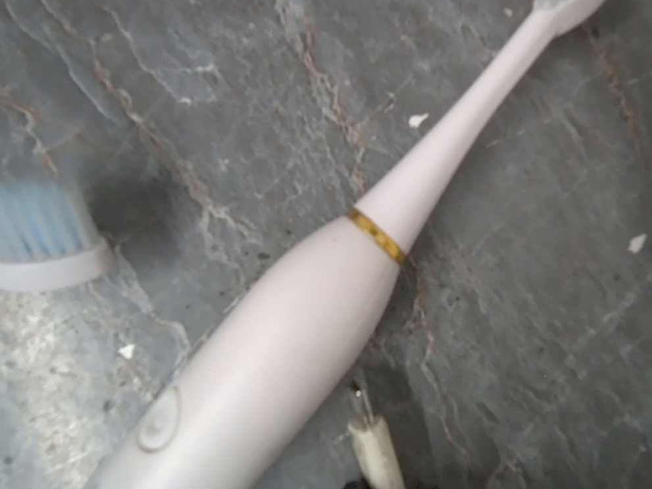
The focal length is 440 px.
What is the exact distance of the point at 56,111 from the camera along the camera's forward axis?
105 mm

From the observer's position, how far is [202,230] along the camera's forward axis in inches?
3.97

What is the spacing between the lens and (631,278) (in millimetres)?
91

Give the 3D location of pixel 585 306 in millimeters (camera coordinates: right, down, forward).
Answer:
(59, 13, 92)

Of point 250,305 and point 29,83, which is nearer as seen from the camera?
point 250,305

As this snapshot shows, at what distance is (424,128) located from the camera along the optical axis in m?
0.097

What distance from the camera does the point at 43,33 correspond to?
106mm

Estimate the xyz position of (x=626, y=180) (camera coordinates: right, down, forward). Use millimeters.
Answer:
(69, -14, 92)

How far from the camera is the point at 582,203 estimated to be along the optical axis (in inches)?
3.65

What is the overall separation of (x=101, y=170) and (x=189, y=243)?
0.023 m

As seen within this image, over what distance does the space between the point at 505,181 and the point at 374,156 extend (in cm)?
3.0

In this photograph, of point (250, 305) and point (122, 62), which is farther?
point (122, 62)

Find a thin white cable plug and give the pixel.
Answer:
(375, 459)

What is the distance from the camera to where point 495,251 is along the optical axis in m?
0.094

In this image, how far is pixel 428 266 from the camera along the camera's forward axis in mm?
96

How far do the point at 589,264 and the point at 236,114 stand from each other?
8.5cm

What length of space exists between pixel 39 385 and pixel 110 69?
2.51 inches
